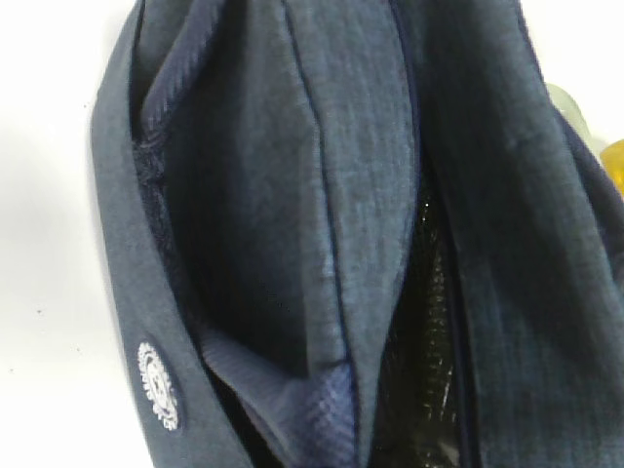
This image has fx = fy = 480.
Operator: Is the point at (40, 119) less than 7 inches away from where the picture was taken?
Robot: No.
Operator: How far is the point at (94, 410) from me, looking through this camera?
Robot: 10.4 inches from the camera.
Operator: Which is the more distant of the point at (538, 16) and the point at (53, 124)?
Robot: The point at (538, 16), by depth.
Operator: Estimate the distance that separates the point at (5, 203) and the point at (94, 410).
Robot: About 4.9 inches.
Operator: Estimate the real-world distance between the point at (40, 119) and the point at (8, 286).
Robot: Roughly 3.8 inches in a straight line.
